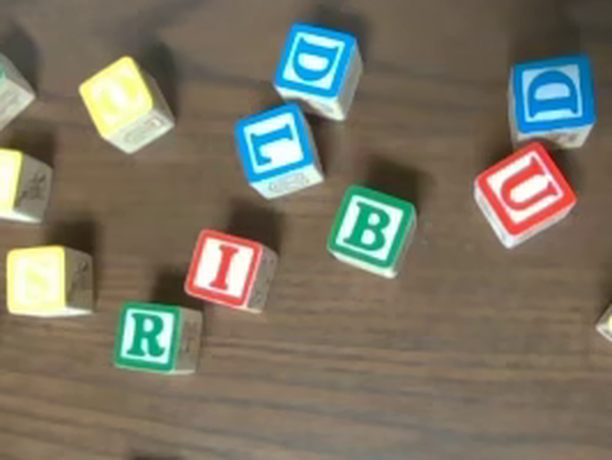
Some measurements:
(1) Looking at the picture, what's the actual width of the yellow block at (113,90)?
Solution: about 3.1 centimeters
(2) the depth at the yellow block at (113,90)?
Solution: about 35.1 centimeters
